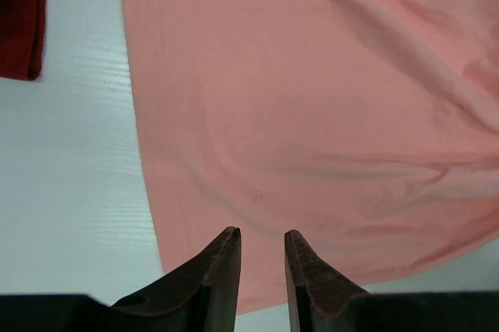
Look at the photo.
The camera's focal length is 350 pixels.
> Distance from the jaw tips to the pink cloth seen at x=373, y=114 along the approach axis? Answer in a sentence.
In the gripper's forward direction, the gap from the tips to the pink cloth seen at x=373, y=114 measures 12.7 centimetres.
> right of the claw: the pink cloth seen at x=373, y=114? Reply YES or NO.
YES
